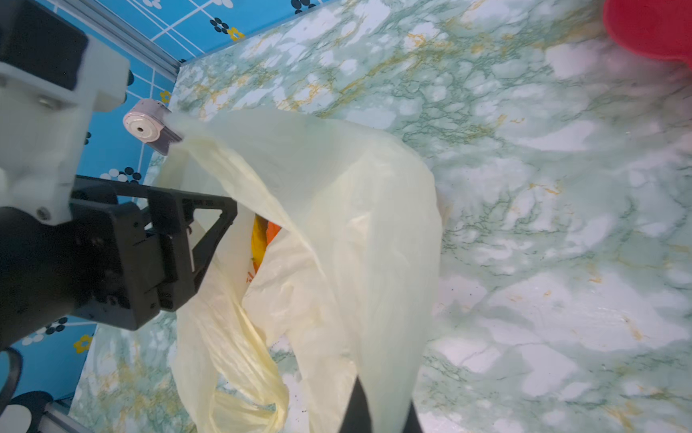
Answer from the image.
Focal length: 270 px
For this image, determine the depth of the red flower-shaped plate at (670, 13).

approx. 21 cm

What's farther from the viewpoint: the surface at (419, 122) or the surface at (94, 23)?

the surface at (94, 23)

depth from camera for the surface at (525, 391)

approx. 22 cm

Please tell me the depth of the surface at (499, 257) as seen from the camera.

approx. 25 cm

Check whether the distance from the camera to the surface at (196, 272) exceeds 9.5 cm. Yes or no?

yes

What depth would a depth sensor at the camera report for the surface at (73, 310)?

approx. 16 cm

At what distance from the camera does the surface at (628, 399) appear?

approx. 18 cm

